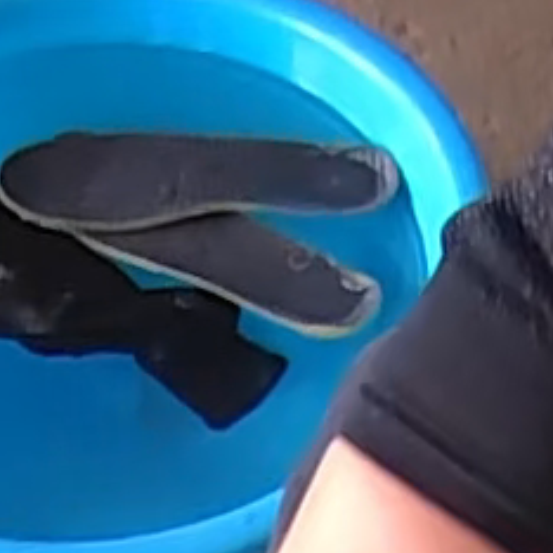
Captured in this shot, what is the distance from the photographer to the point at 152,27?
1.016 m

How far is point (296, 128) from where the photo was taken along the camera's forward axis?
97.5cm

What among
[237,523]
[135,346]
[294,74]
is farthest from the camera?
[294,74]

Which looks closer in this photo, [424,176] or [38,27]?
[424,176]

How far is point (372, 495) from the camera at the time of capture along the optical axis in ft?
1.062

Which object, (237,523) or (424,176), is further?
(424,176)

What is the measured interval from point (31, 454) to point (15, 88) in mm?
264

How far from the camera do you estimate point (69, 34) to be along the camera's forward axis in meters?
1.016

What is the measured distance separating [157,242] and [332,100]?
159 mm

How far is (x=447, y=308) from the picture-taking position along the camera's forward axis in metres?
0.340

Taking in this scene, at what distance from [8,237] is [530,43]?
1.834 feet

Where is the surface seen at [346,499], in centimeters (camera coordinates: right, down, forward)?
(1.6, 5.1, 33.0)

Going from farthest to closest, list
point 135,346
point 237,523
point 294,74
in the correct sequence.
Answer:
point 294,74
point 135,346
point 237,523

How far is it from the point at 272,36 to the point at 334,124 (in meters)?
0.077

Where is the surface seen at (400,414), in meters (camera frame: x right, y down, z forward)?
(0.029, 0.033, 0.339)

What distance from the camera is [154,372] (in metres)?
0.886

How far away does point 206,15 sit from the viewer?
1.010m

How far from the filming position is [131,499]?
91.4 centimetres

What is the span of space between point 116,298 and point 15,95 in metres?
0.200

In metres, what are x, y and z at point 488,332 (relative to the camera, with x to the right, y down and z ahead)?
(0.049, 0.013, 0.331)

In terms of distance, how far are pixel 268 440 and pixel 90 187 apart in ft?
0.663

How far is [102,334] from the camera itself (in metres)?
0.868
